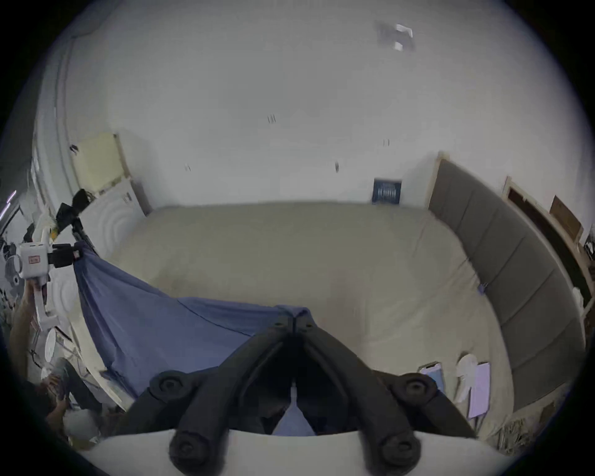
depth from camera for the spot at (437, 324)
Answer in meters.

Maybe 0.360 meters.

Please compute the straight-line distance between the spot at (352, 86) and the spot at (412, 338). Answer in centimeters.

About 105.9 centimeters apart.

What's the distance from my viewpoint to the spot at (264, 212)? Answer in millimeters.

It's roughly 949 millimeters from the lens.

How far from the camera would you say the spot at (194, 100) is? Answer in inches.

Roughly 28.2 inches from the viewpoint.

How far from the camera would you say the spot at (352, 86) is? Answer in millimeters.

635 millimeters, roughly.

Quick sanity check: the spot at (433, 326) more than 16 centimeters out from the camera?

yep

